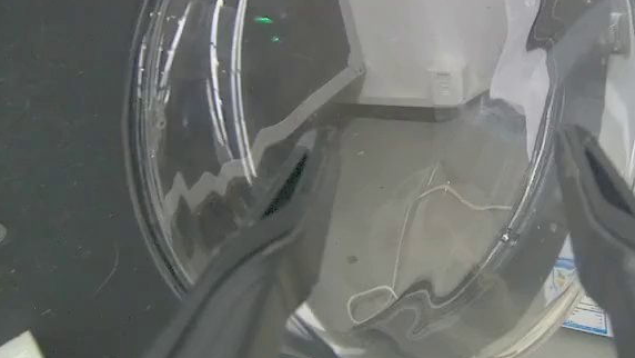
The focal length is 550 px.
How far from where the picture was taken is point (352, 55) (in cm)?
23.7

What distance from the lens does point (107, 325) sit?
244 mm

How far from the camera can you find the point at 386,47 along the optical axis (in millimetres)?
240

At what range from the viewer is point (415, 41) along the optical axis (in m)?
0.243

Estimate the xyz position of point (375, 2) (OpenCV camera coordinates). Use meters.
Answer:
(0.024, -0.077, 0.235)

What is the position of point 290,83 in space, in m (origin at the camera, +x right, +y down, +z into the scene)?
(-0.011, -0.039, 0.230)

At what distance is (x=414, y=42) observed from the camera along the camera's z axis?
0.243 m

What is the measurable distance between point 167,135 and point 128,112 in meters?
0.016

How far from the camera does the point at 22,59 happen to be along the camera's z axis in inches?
7.96

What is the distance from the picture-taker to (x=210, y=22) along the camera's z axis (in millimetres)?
220

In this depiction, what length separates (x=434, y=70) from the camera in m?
0.248

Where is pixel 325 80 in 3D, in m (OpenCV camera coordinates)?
(0.003, -0.042, 0.235)

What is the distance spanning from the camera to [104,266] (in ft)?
0.779
